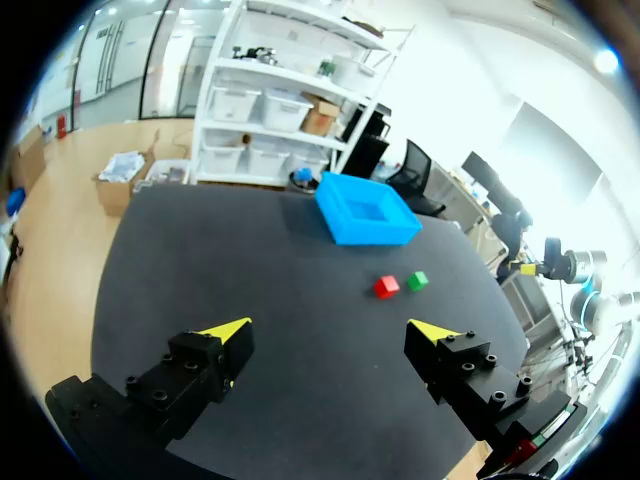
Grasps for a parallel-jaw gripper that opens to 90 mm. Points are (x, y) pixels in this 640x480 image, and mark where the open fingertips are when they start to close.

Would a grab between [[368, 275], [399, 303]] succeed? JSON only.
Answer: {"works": true}

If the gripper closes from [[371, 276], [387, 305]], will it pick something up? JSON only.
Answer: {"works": true}

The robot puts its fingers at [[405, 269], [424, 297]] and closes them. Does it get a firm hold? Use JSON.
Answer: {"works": true}

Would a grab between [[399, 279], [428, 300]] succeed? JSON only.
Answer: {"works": false, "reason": "slips"}

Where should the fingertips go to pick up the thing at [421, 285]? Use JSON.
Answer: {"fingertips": [[400, 273], [428, 292]]}

